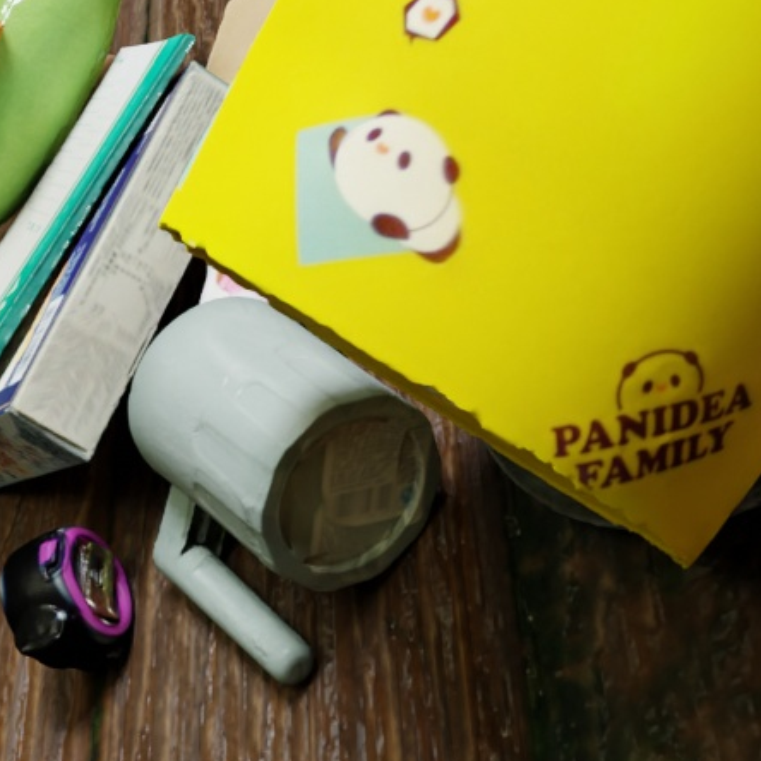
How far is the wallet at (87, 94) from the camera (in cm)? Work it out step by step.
Edges: (114, 43), (35, 177)
Real size ~ 9.0 cm
Apparent size = sqrt((114 - 35)**2 + (177 - 43)**2) = 156 px
Focal length ~ 1570 px
Distance from the camera = focal length * real size / apparent size = 1570 * 9.0 / 156 = 90.6 cm
